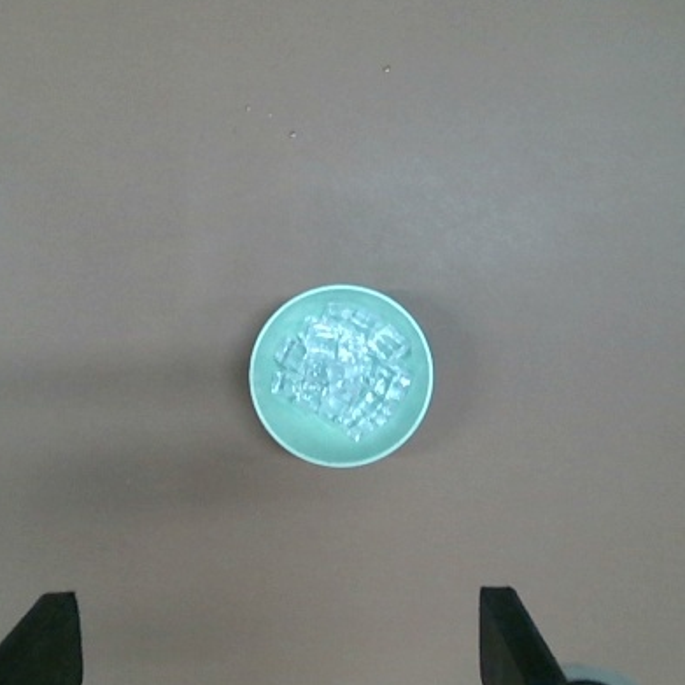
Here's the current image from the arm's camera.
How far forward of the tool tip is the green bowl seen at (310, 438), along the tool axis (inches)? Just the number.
14.1

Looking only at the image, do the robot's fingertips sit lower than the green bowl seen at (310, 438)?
yes

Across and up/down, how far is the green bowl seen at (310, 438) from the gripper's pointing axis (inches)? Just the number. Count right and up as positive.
0.1, -1.8

